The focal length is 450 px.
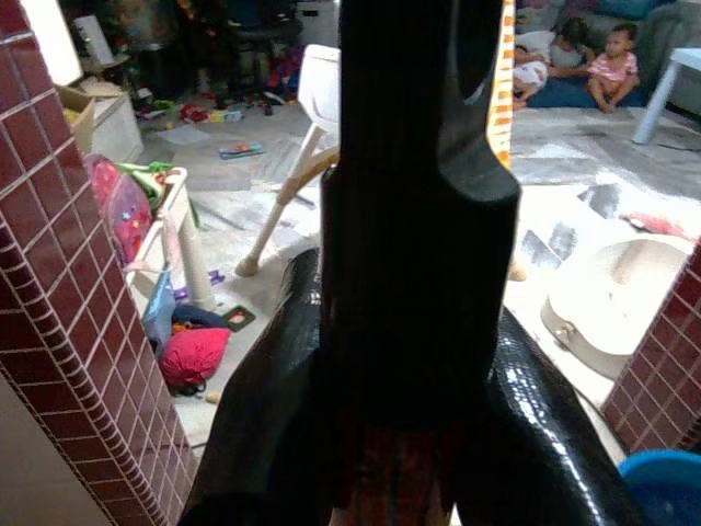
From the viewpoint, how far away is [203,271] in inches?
46.27

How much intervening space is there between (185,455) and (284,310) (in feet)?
2.85

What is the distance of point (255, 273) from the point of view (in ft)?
4.54

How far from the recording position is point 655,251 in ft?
3.71

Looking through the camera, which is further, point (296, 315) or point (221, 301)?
point (221, 301)

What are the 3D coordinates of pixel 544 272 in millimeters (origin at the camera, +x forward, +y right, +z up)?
(1362, 590, -35)

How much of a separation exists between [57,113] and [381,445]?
0.53m

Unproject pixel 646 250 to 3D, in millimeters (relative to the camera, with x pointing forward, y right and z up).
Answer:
(1142, 761, 27)

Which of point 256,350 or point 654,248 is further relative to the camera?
point 654,248

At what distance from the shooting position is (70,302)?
45.6 cm

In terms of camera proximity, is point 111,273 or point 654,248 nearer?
point 111,273

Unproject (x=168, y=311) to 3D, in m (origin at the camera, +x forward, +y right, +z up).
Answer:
(1.111, -0.463, -0.128)

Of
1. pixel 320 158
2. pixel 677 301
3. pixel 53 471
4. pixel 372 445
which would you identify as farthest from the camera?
pixel 320 158

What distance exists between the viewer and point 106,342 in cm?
53.2

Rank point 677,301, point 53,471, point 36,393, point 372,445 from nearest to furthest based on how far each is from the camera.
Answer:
1. point 372,445
2. point 36,393
3. point 53,471
4. point 677,301

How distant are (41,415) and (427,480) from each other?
57.6cm

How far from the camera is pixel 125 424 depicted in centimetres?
56.9

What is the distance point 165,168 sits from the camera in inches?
40.59

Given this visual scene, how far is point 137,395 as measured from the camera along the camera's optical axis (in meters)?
0.61

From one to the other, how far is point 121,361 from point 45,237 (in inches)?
8.35

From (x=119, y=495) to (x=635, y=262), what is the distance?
1250mm

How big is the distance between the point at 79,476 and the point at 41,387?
7.53 inches

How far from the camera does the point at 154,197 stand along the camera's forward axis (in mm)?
950
